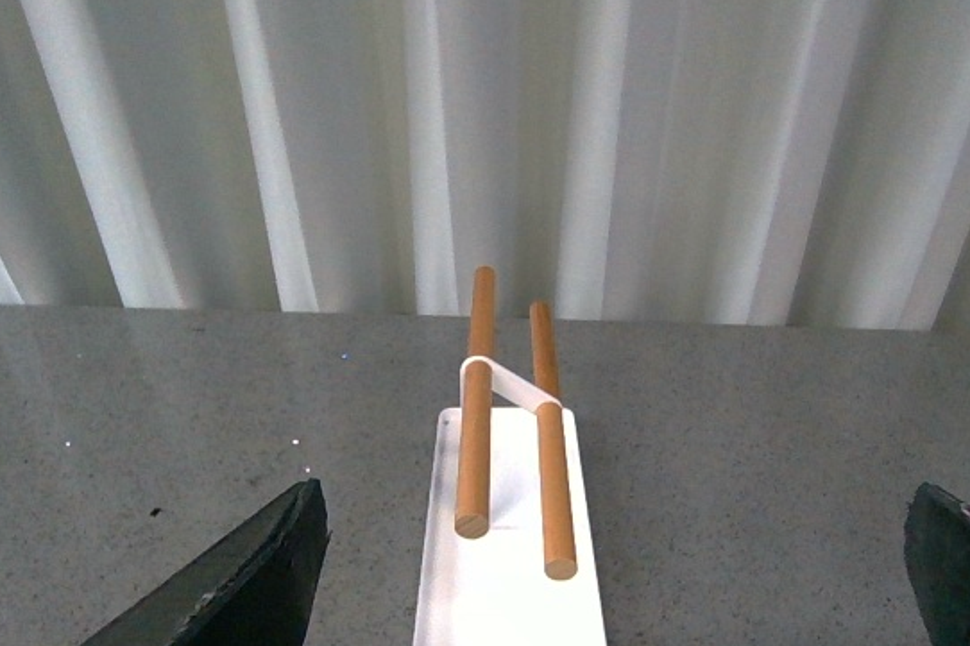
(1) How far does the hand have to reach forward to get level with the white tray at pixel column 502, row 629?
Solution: 197 millimetres
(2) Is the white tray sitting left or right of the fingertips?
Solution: left
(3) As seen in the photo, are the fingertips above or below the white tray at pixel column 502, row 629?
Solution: above
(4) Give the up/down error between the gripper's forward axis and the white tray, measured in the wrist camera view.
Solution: down by 264 millimetres
